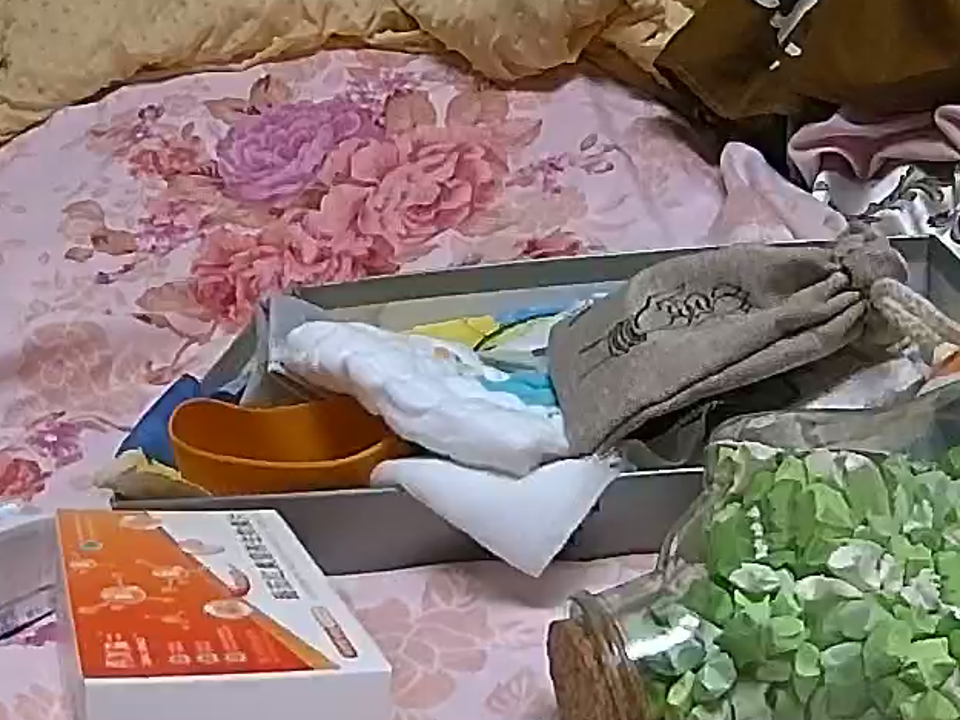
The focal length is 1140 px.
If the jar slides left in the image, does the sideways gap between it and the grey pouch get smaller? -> yes
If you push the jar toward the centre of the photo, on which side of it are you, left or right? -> right
